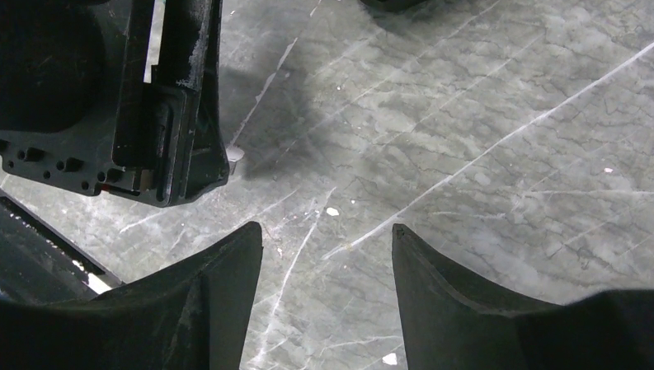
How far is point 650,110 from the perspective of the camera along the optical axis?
20.3 centimetres

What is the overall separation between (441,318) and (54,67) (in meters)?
0.138

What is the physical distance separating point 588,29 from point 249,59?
8.41 inches

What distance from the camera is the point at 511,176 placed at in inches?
8.62

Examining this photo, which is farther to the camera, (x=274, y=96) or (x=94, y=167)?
(x=274, y=96)

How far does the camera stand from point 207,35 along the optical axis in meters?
0.152

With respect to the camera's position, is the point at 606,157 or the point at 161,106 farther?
the point at 606,157

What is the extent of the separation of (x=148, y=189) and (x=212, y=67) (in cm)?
6.3

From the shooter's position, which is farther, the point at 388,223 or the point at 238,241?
the point at 388,223

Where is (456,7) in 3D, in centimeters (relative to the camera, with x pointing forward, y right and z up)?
(22.1, 8.1, 11.1)

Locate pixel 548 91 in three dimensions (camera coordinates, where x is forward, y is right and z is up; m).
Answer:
(0.213, 0.136, 0.058)

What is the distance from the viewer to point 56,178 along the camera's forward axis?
0.496ft

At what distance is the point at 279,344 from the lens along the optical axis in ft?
0.822

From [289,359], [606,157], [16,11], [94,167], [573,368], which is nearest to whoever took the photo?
[573,368]

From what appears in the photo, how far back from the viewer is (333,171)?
0.239 m

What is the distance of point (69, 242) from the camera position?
10.93 inches

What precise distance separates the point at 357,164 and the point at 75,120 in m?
0.152

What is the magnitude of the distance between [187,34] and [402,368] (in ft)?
0.758

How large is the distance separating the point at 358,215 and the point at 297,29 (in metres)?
0.131

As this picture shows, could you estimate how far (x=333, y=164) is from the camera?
239 millimetres

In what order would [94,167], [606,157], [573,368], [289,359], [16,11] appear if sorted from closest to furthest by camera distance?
[573,368]
[16,11]
[94,167]
[606,157]
[289,359]

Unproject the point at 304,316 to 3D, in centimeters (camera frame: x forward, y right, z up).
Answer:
(24.6, -1.5, -9.0)

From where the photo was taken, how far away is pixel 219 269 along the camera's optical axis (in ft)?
0.322
